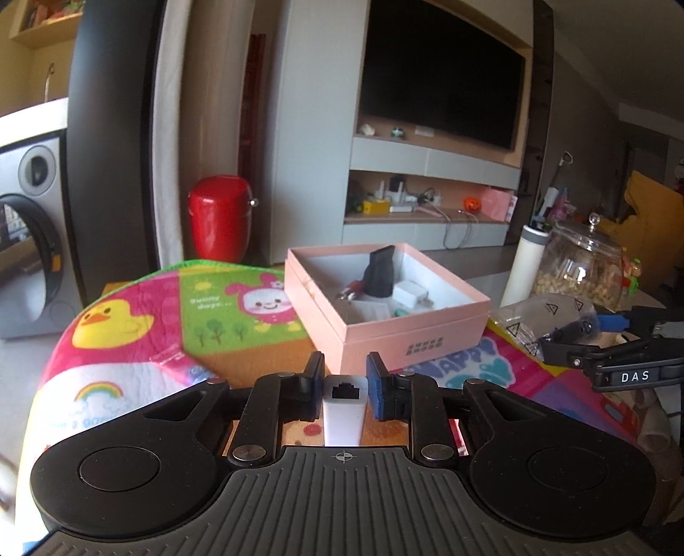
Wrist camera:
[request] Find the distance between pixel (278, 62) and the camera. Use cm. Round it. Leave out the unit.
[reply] 139
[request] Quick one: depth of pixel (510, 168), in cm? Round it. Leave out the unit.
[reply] 237
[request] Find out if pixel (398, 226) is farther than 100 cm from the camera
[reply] yes
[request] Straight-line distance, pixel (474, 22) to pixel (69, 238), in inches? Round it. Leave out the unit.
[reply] 115
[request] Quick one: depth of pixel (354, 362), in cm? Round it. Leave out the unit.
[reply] 30
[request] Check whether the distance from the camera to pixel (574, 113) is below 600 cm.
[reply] yes
